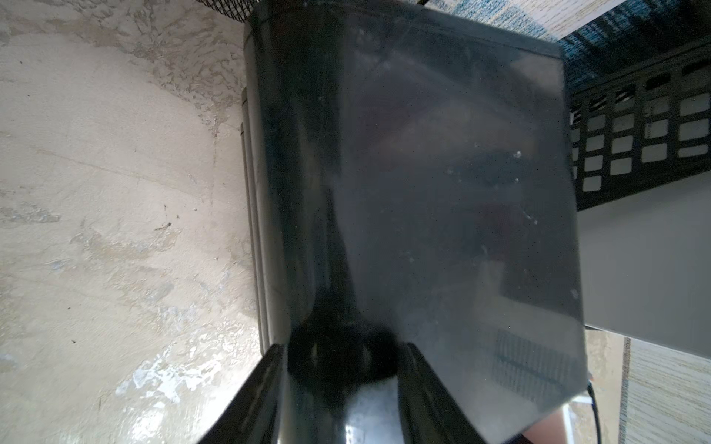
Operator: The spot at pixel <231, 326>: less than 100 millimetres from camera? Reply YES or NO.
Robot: NO
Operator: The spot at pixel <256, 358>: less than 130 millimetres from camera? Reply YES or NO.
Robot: NO
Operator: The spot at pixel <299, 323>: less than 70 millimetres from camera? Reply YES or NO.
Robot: NO
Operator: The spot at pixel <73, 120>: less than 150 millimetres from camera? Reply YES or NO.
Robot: NO
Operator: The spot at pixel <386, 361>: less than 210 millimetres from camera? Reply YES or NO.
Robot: YES
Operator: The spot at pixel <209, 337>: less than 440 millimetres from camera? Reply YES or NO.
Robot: YES
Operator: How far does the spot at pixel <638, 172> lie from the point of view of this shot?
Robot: approx. 226 millimetres
